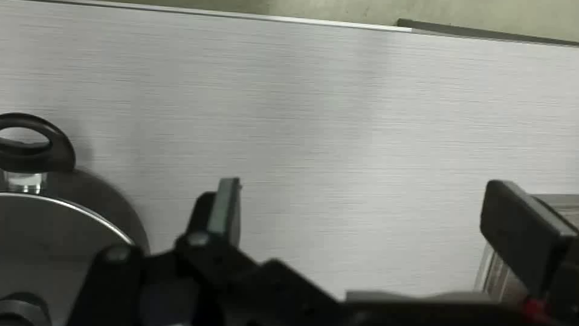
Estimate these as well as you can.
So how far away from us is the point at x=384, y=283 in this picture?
65 centimetres
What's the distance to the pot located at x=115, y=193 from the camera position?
48 centimetres
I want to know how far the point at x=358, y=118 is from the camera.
55 centimetres
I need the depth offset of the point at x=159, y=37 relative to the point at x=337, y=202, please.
-13 centimetres
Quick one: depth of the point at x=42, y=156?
41 centimetres
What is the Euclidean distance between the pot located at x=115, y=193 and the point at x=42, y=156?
9 centimetres
